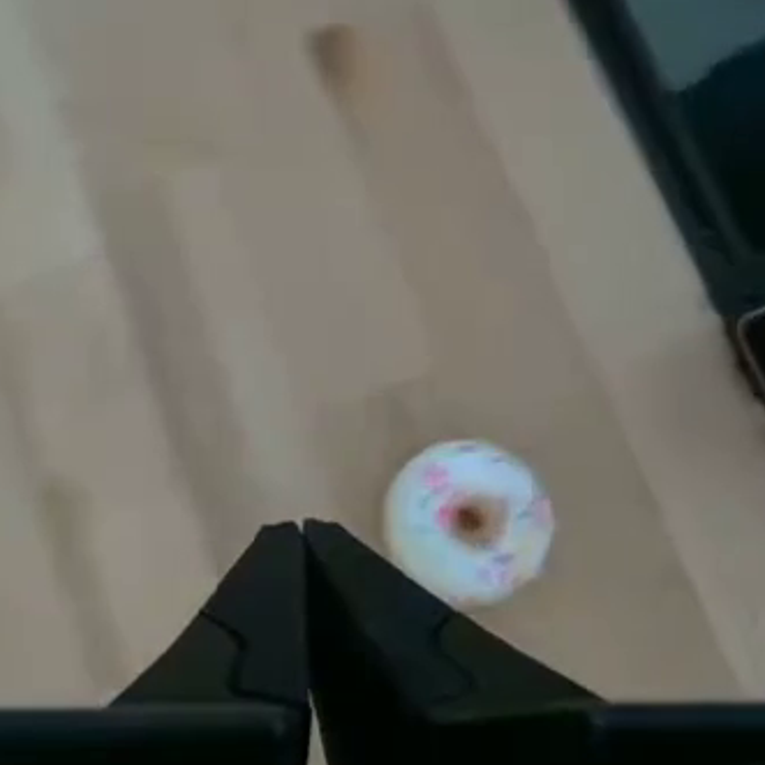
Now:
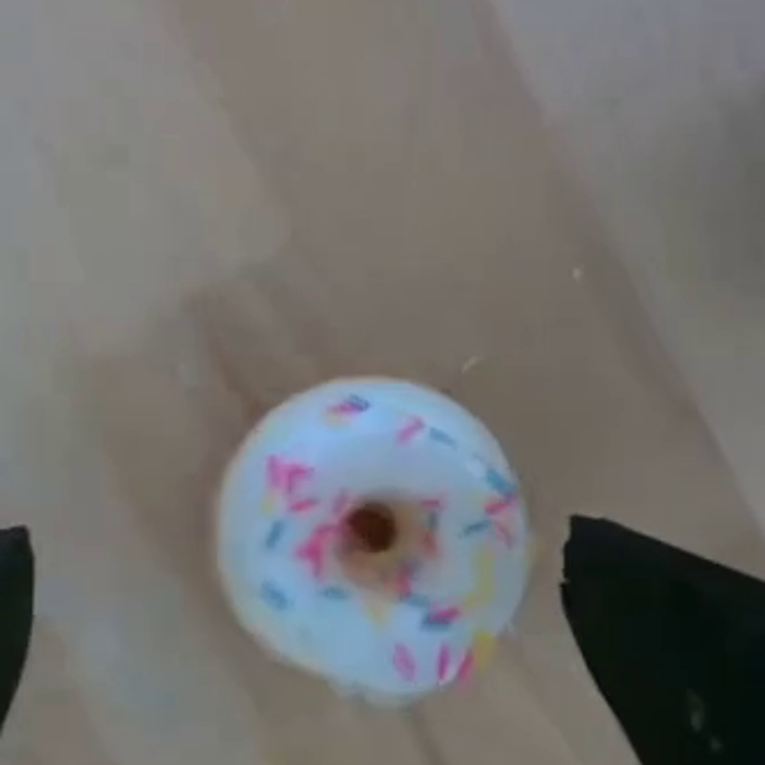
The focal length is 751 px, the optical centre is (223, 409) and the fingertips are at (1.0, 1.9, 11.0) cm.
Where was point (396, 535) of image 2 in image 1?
[483, 522]
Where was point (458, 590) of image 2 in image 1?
[513, 546]
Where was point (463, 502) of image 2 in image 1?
[520, 500]
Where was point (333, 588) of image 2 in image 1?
[452, 541]
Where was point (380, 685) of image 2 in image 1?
[476, 586]
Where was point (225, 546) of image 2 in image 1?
[393, 521]
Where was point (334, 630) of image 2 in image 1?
[449, 560]
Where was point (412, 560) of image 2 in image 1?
[490, 534]
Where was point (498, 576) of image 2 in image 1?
[533, 541]
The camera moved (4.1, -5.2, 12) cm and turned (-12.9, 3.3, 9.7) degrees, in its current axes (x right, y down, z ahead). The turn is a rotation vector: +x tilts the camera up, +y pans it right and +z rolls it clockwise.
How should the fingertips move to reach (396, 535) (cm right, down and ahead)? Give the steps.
Same point in image 1: (483, 522)
Lens distortion: small
Corrected for the turn = (483, 522) rotated by (12.9, -3.3, -9.7) degrees = (436, 311)
Disparity in y = 311 - 535 = -224 px
Pixels from centre = 311 - 409 = -98 px
Depth = (focal length * move down - pixels from centre * move ahead) / disparity = (751 * (-5.2) - (-98) * 12) / (-224) = (-3905.2 - (-1176)) / (-224) = -2729.2 / (-224) = 12.2 cm
Right of the camera = (x - centre x) * depth / focal length = (396 - 223) * 12.2 / 751 = 2.8 cm
Down from the camera = (y - centre y) * depth / focal length = (535 - 409) * 12.2 / 751 = 2.0 cm
From the fingertips = (right, down, depth) - fingertips = (2.8, 2.0, 12.2) - (1.0, 1.9, 11.0) = (1.8, 0.1, 1.2) cm
Between the fingers? maybe
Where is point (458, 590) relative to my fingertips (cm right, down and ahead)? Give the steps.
Same point in image 1: (513, 546)
Lens distortion: small
Corrected for the turn = (513, 546) rotated by (12.9, -3.3, -9.7) degrees = (466, 330)
Disparity in y = 330 - 590 = -260 px
Pixels from centre = 330 - 409 = -79 px
Depth = (focal length * move down - pixels from centre * move ahead) / disparity = (751 * (-5.2) - (-79) * 12) / (-260) = (-3905.2 - (-948)) / (-260) = -2957.2 / (-260) = 11.4 cm
Right of the camera = (x - centre x) * depth / focal length = (458 - 223) * 11.4 / 751 = 3.6 cm
Down from the camera = (y - centre y) * depth / focal length = (590 - 409) * 11.4 / 751 = 2.7 cm
From the fingertips = (right, down, depth) - fingertips = (3.6, 2.7, 11.4) - (1.0, 1.9, 11.0) = (2.6, 0.8, 0.4) cm
Between the fingers? maybe
